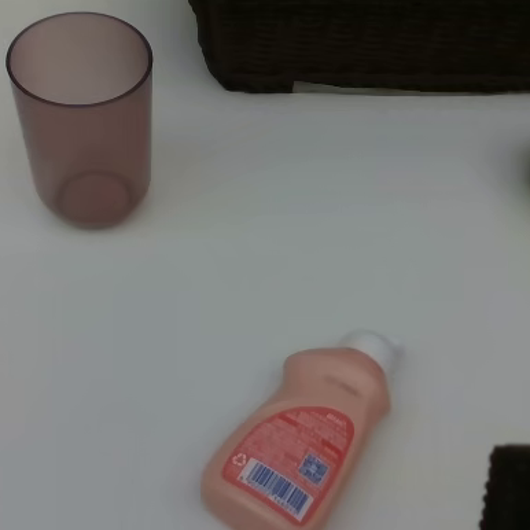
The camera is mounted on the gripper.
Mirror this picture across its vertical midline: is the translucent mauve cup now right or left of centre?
right
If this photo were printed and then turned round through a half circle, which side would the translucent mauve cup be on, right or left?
right
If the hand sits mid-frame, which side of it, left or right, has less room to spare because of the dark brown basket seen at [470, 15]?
right
